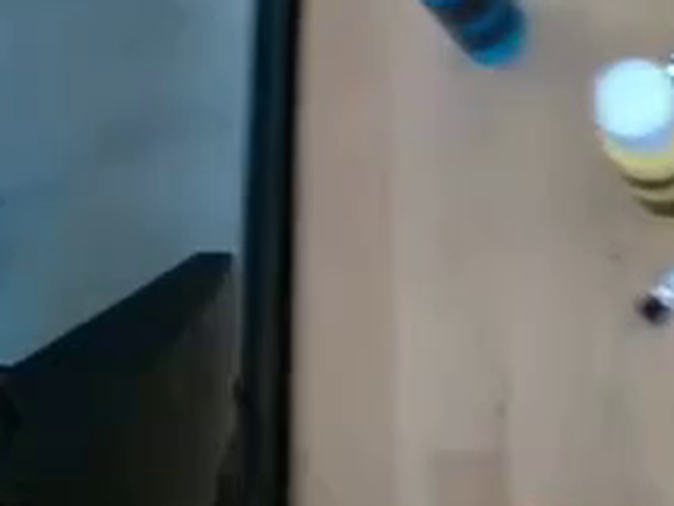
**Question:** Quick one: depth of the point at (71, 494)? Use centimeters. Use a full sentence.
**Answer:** The camera is separated from the point at (71, 494) by 6.7cm.

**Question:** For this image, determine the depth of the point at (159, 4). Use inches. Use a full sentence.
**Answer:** From the lens, the point at (159, 4) is about 65.6in away.

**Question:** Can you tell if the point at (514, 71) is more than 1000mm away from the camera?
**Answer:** no

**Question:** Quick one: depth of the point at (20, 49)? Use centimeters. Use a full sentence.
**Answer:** The point at (20, 49) has a depth from the camera of 177.6cm.

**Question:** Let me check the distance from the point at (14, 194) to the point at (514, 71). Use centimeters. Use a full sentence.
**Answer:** Going straight from the point at (14, 194) to the point at (514, 71) covers 138.0cm.

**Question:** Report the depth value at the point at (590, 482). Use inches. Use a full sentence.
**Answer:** From the lens, the point at (590, 482) is about 15.7in away.

